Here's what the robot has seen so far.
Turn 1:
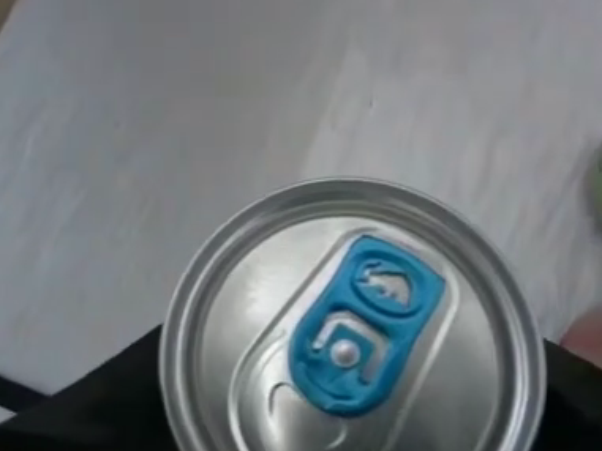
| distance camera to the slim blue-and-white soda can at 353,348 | 7.2 centimeters |
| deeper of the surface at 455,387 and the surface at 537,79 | the surface at 537,79 |
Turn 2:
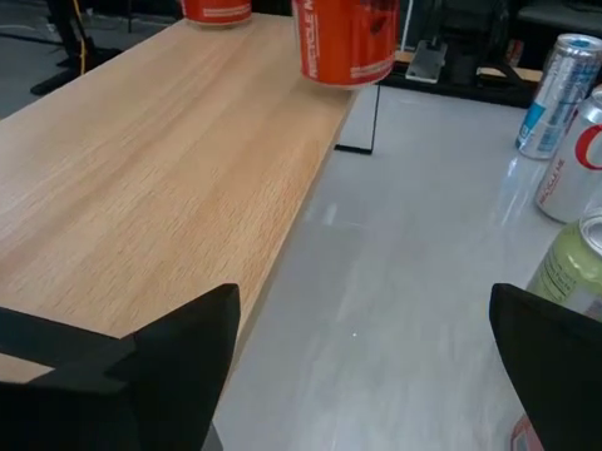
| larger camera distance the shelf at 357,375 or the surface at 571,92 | the surface at 571,92 |
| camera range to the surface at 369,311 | 32.5 centimeters |
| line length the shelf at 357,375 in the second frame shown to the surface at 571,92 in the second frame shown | 39.5 centimeters |
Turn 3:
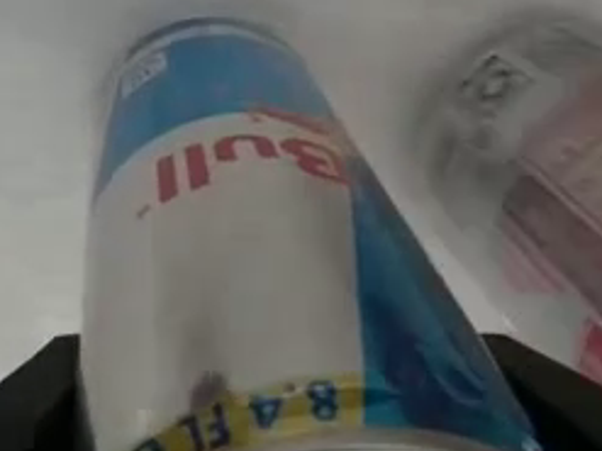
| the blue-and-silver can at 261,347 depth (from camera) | 8.2 centimeters |
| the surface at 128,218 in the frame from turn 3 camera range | 11.3 centimeters |
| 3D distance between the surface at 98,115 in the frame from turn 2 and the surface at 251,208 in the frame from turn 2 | 13.5 centimeters |
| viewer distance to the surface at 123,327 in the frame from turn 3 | 9.3 centimeters |
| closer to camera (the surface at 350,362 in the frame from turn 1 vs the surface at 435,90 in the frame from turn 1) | the surface at 350,362 in the frame from turn 1 |
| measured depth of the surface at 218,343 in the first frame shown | 7.3 centimeters |
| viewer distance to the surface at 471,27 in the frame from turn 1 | 23.9 centimeters |
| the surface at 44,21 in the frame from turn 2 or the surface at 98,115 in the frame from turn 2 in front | the surface at 98,115 in the frame from turn 2 |
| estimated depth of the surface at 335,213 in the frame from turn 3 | 10.6 centimeters |
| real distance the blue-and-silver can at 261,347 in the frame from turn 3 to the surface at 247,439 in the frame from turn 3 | 1.2 centimeters |
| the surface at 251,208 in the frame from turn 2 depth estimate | 19.0 centimeters |
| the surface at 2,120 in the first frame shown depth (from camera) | 25.3 centimeters |
